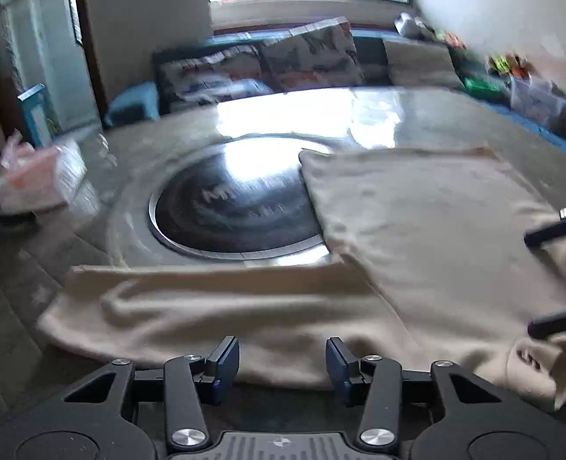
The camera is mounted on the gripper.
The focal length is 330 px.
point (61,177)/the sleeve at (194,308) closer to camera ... sleeve at (194,308)
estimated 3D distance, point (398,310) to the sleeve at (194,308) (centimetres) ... 13.0
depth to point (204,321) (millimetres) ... 195
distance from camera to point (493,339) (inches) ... 6.3
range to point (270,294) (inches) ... 8.2
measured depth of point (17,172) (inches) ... 12.1
